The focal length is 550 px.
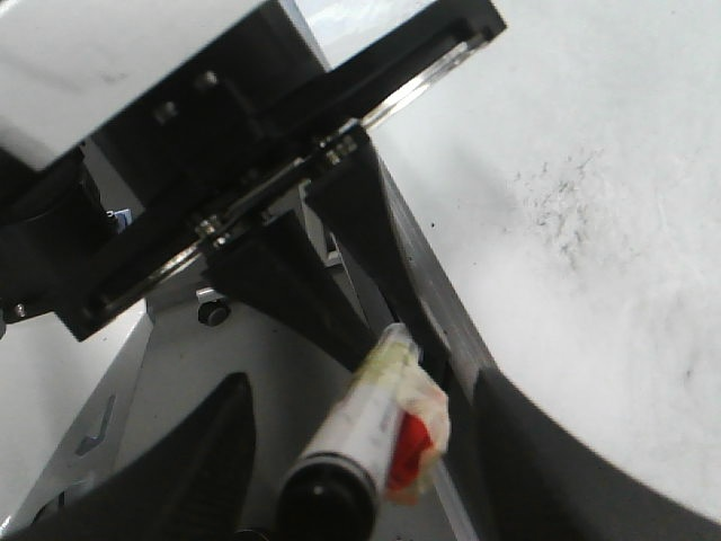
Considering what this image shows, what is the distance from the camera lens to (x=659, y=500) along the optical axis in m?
0.070

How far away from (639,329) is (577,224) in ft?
0.168

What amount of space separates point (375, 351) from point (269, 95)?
0.077 meters

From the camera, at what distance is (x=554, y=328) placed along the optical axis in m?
0.234

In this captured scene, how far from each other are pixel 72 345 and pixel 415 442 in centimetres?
35.6

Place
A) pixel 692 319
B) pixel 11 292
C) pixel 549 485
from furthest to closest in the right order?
pixel 11 292, pixel 692 319, pixel 549 485

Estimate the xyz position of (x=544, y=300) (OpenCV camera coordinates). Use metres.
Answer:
(0.078, 0.018, 0.240)

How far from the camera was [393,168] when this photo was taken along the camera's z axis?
1.093 ft

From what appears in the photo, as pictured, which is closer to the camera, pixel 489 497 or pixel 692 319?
pixel 489 497

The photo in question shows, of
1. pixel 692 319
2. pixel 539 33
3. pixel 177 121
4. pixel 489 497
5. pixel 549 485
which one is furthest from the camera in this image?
pixel 539 33

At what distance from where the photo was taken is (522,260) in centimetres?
25.2

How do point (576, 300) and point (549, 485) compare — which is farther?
point (576, 300)

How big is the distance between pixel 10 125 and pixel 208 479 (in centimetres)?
6.6

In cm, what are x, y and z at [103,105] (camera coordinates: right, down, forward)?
(-4.6, -2.7, 9.7)

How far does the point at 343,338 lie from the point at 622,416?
0.367 ft

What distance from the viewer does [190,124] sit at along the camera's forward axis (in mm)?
143

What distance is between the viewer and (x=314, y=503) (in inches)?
3.45

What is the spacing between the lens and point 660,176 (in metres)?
0.215

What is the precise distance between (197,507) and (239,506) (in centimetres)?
2.2

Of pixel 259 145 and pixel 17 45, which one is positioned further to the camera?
pixel 259 145

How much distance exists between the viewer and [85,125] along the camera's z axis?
9.9cm

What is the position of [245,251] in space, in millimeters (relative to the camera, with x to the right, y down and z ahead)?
(-35, -2, 160)

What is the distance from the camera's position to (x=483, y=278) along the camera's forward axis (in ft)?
0.872
